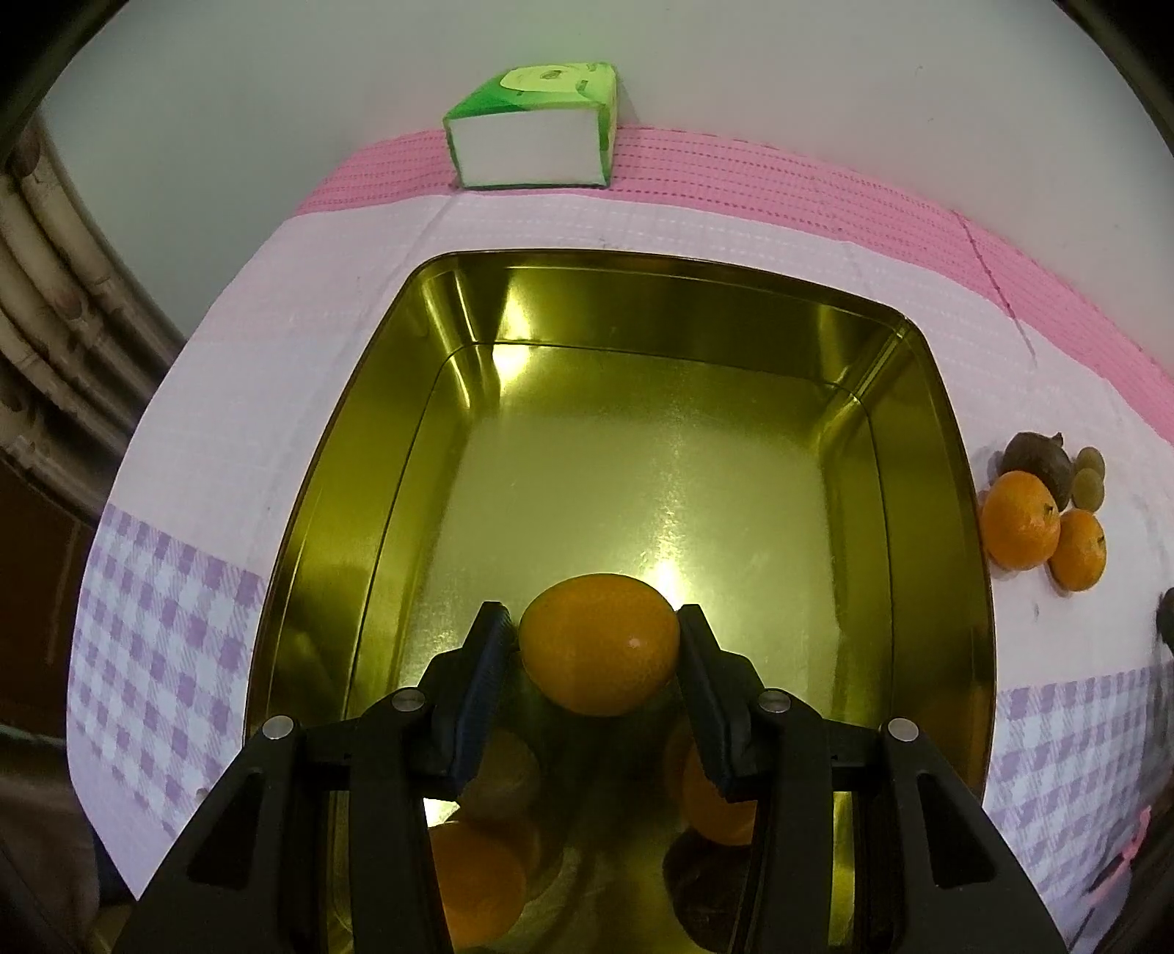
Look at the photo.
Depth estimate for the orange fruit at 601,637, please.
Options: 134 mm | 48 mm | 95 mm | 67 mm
95 mm
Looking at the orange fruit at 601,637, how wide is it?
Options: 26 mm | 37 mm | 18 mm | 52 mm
37 mm
